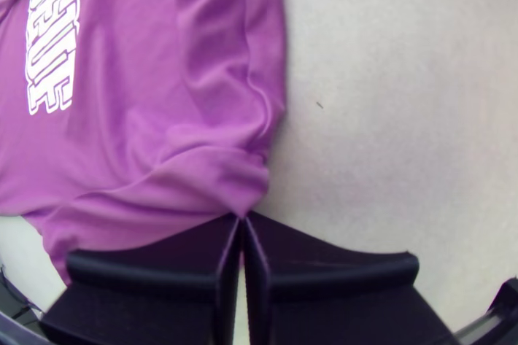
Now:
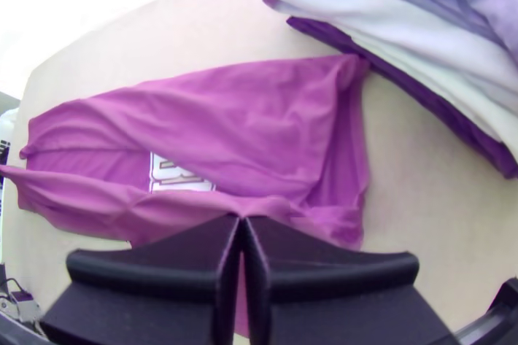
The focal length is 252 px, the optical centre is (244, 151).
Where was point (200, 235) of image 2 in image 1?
on the gripper
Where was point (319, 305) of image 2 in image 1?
on the gripper
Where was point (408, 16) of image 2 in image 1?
out of view
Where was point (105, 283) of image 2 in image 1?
on the gripper
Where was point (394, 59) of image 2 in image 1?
out of view
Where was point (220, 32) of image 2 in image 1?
out of view
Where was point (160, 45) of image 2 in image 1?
out of view
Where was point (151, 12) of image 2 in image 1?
out of view
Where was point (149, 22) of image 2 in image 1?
out of view
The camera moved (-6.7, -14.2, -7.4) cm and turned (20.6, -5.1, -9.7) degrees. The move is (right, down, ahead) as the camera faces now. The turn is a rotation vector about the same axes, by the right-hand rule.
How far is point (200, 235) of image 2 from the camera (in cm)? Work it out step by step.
Match in image 1: it moves with the camera, so can't triangulate
Estimated depth ≈ 6.8 cm
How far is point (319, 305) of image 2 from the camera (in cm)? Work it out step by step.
Match in image 1: it moves with the camera, so can't triangulate
Estimated depth ≈ 3.7 cm
